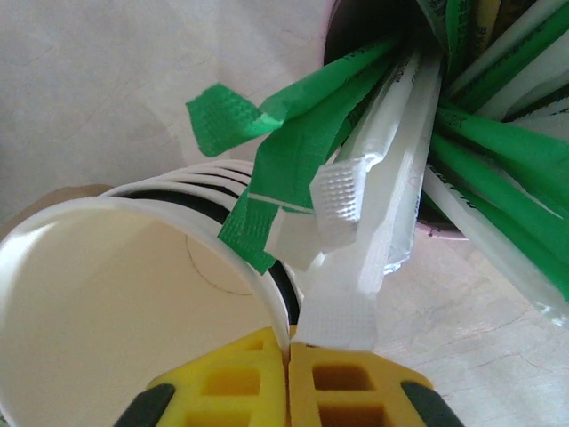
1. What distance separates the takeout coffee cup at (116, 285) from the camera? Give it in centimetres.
Roughly 12.7 cm from the viewpoint.
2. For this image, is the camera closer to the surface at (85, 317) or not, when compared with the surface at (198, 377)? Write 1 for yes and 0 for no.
0
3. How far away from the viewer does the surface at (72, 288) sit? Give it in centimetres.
Estimated at 11.2 cm.
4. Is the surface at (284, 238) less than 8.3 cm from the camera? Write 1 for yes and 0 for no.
1
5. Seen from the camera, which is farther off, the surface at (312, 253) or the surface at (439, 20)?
The surface at (439, 20), I'd say.
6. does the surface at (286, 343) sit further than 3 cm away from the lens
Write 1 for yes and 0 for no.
1
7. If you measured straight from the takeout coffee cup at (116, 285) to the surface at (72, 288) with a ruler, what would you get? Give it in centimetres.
I get 1.7 cm.
